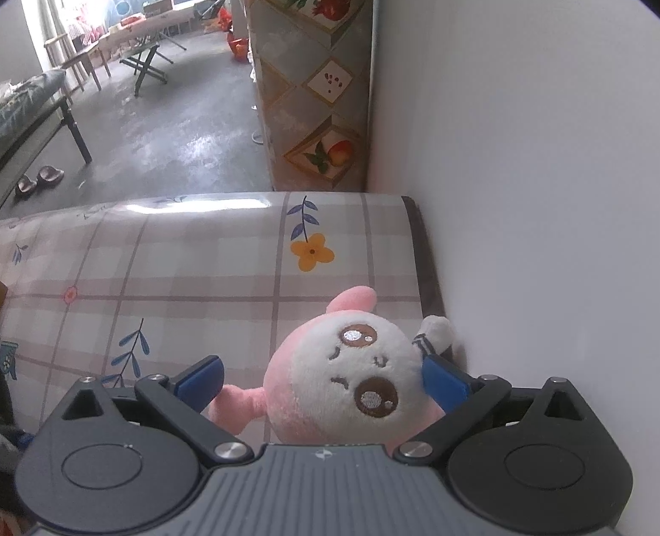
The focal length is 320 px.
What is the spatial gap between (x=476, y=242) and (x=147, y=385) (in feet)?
0.594

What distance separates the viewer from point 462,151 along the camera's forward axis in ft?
0.612

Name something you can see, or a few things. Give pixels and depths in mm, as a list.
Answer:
- white wall [539,185]: 112 mm
- patterned cabinet [314,87]: 409 mm

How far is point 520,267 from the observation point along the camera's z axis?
131mm

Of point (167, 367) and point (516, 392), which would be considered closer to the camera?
point (516, 392)

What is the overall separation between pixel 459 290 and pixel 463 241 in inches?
1.31

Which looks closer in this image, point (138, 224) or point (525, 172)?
point (525, 172)

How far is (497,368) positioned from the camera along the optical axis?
0.148 m

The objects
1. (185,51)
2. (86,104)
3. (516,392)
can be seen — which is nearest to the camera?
(516,392)

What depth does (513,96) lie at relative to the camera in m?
0.118

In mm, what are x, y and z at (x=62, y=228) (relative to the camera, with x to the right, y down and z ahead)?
(-322, -53, 281)

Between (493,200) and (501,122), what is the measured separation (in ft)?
0.142

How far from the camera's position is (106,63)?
1898mm

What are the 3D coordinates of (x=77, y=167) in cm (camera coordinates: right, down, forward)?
(-117.2, -49.1, 108.4)

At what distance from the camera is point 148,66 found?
1.437 m

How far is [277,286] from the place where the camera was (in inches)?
9.11

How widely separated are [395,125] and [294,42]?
0.181 metres

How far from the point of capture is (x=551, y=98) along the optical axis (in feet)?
0.300
